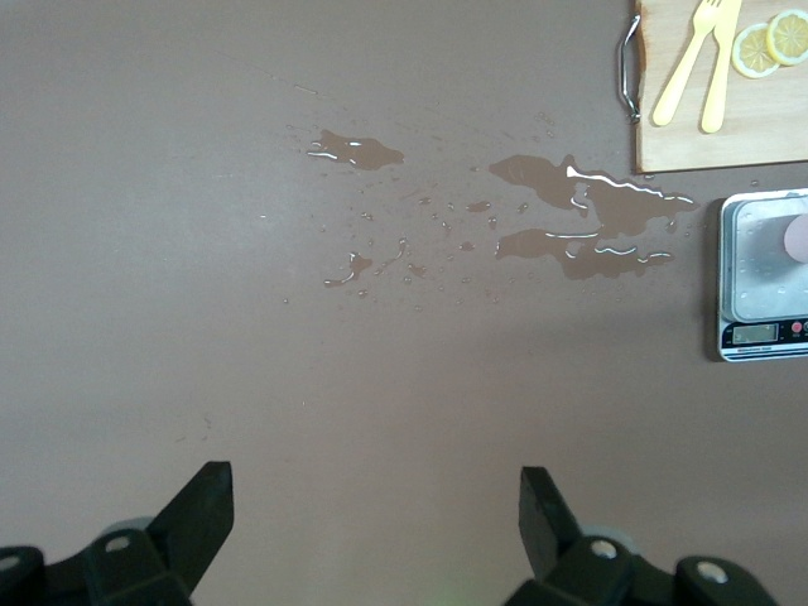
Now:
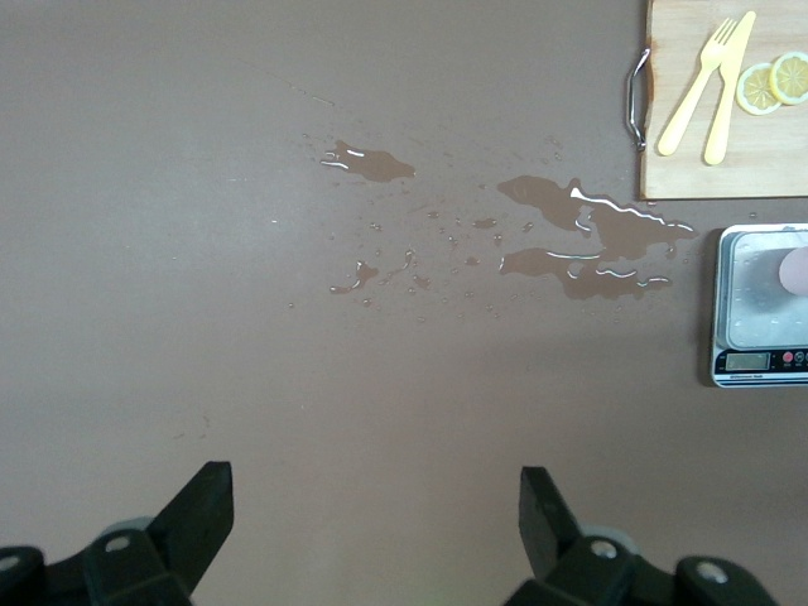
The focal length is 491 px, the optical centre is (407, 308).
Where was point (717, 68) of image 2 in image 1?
[711, 32]
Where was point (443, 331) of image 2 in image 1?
[442, 319]
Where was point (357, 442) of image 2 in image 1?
[361, 436]
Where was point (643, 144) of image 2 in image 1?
[637, 115]
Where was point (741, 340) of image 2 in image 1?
[748, 312]
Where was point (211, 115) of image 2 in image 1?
[192, 111]
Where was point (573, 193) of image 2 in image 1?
[568, 171]
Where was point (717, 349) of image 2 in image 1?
[723, 322]
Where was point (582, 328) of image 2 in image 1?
[584, 309]
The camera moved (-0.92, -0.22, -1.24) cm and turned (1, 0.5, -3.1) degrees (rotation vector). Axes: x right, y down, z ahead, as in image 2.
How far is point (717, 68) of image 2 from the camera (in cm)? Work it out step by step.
Same point in image 1: (711, 32)
Lens distortion: small
Corrected for the turn = (711, 32) rotated by (-1, -0.5, 3.1) degrees = (716, 61)
Parallax in y = 61 - 68 = -7 px, too small to triangulate
Depth by eye ≈ 56.5 cm
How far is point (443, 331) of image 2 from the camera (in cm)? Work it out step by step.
Same point in image 1: (442, 319)
Lens distortion: small
Corrected for the turn = (442, 319) rotated by (-1, -0.5, 3.1) degrees = (437, 329)
Parallax in x = 437 - 443 = -6 px, too small to triangulate
Depth by eye ≈ 62.6 cm
